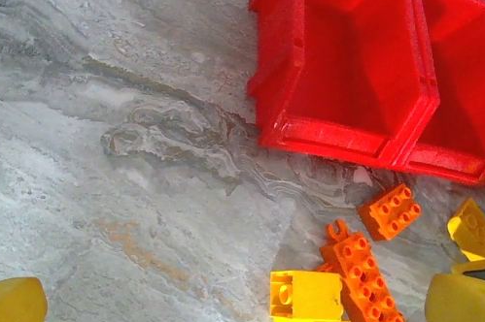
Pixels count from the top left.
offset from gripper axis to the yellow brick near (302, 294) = 0.047 m right and 0.121 m down
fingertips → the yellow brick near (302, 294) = 0.177 m
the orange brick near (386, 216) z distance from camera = 0.319 m
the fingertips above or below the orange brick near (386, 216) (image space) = Below
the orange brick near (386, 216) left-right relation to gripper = Right
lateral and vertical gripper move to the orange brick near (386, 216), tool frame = 0.129 m right and 0.113 m down
